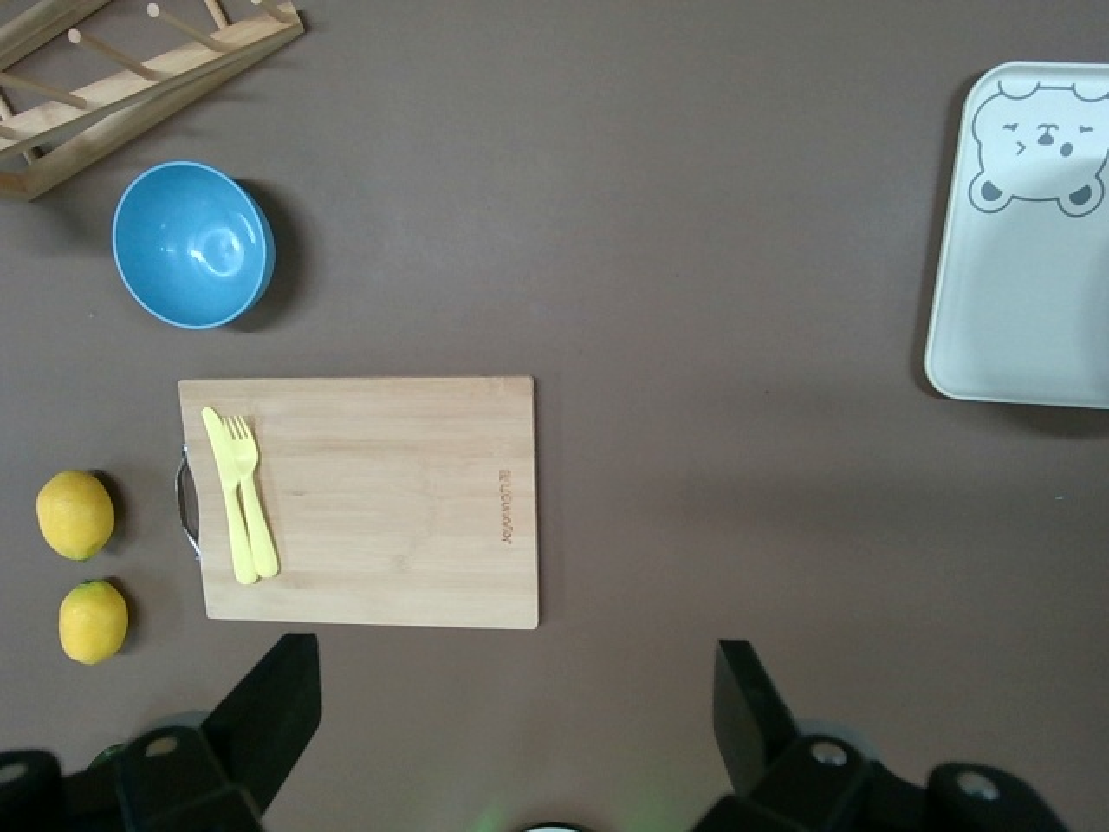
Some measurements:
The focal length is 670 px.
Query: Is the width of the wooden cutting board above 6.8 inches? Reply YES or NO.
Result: YES
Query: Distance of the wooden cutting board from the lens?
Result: around 24 inches
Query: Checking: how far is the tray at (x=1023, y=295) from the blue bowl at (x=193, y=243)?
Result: around 28 inches
